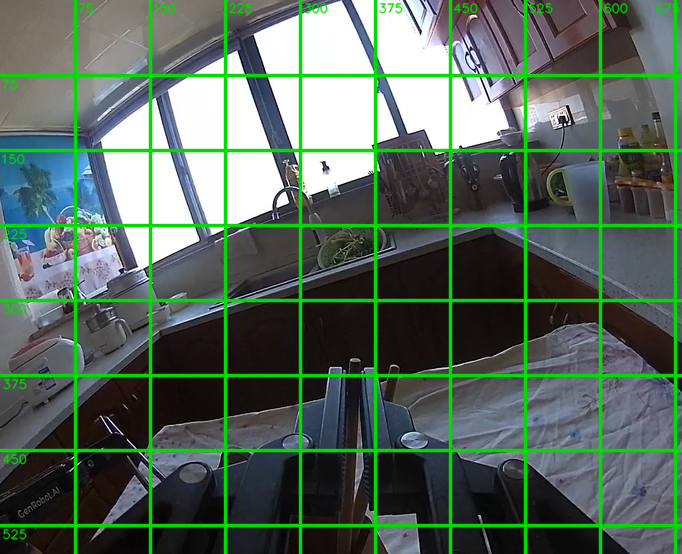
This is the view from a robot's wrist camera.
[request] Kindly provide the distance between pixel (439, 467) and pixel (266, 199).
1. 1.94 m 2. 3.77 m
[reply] 1
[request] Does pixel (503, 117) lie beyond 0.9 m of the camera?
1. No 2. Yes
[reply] 2
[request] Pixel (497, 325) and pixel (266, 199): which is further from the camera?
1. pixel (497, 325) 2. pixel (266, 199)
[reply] 2
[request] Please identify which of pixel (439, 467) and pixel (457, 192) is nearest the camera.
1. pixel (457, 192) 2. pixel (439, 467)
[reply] 2
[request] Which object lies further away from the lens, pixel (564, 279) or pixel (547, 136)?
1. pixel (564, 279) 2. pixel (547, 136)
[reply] 2
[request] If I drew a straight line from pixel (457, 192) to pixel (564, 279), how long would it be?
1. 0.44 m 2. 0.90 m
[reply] 2
